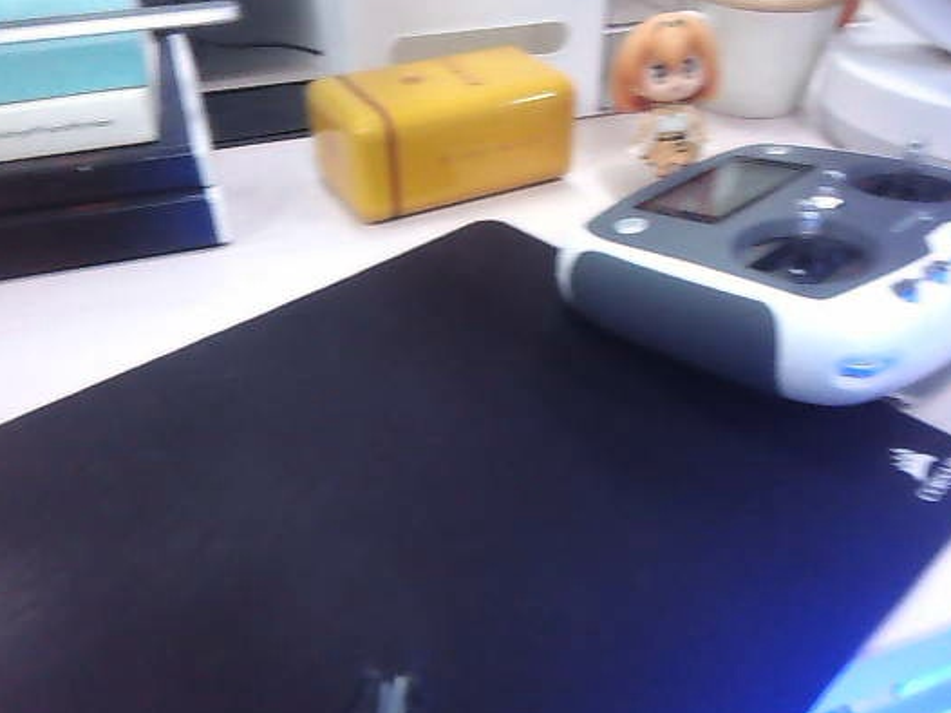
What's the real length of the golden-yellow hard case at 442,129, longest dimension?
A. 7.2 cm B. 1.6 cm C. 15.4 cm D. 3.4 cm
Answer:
C
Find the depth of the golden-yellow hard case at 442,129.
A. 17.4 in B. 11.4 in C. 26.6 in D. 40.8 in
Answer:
A
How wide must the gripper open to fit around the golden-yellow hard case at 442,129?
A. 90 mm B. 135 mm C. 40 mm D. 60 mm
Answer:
A
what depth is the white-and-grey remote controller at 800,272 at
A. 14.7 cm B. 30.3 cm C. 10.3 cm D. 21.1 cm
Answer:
B
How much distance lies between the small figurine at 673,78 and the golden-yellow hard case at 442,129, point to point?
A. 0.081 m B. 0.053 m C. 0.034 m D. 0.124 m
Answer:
D
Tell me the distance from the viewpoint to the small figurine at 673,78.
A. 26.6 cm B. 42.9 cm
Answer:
B
